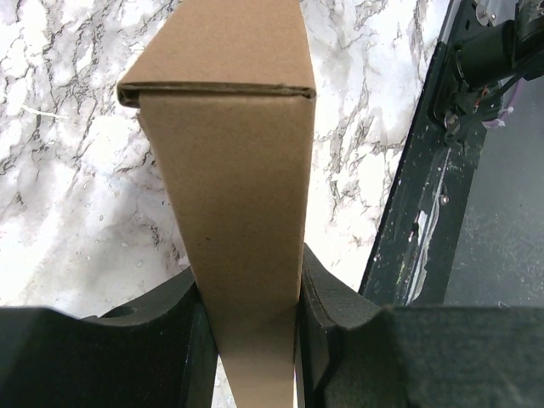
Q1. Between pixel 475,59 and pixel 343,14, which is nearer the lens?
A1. Pixel 343,14.

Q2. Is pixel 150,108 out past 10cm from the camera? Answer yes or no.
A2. No.

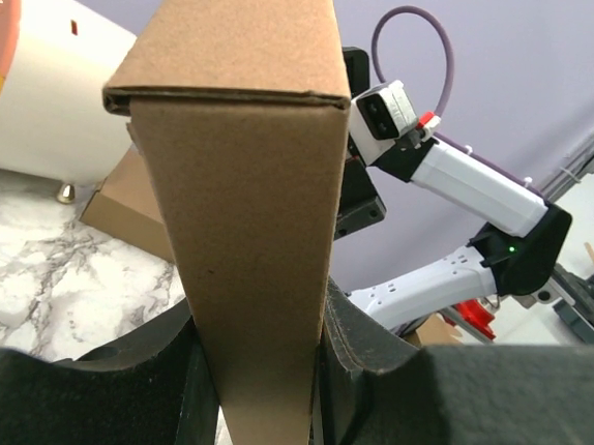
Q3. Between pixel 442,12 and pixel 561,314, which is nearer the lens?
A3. Pixel 442,12.

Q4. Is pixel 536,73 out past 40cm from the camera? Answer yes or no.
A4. Yes.

